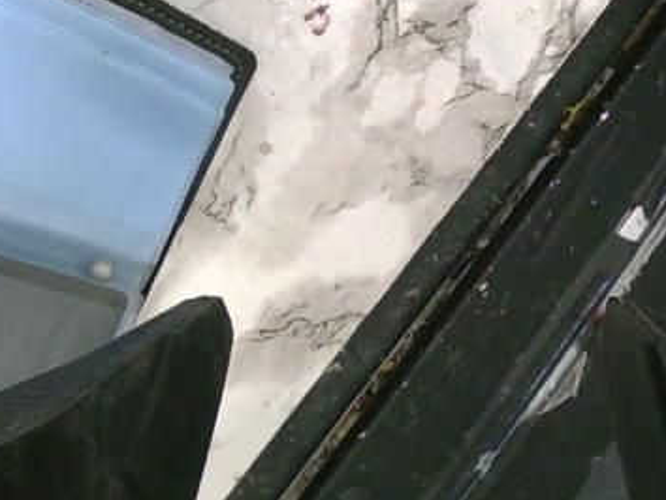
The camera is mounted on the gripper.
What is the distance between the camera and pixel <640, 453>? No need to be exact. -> 0.12 m
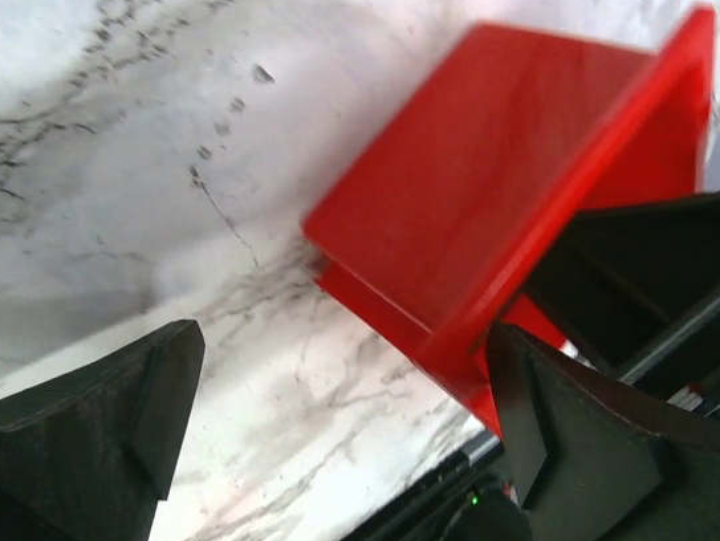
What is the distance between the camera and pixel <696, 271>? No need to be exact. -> 0.15 m
